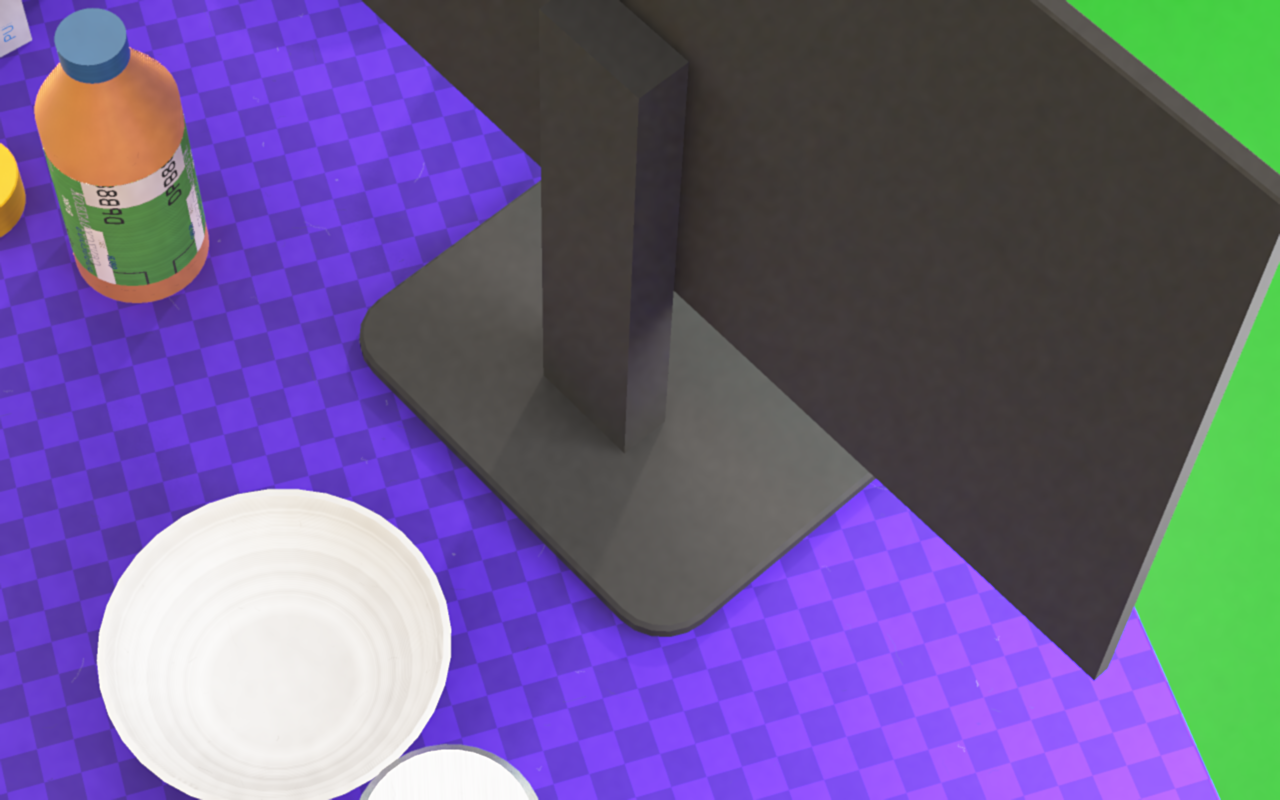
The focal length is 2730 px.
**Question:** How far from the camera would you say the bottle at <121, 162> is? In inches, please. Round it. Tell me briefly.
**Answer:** Looks like 46 inches.

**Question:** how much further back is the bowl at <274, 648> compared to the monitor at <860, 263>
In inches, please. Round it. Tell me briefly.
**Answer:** Approximately 7 inches.

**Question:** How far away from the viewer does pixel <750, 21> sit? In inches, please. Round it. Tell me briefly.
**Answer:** Approximately 37 inches.

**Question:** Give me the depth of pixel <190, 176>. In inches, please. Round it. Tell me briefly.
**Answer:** 48 inches from the camera.

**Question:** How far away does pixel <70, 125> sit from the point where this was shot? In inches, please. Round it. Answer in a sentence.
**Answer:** Pixel <70, 125> sits about 46 inches away.

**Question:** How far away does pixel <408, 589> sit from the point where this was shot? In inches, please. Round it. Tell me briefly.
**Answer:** Maybe 46 inches.

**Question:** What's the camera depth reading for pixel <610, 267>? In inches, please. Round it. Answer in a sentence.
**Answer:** I'd say 44 inches.

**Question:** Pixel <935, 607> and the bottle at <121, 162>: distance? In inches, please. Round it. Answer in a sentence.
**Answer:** The distance is about 16 inches.

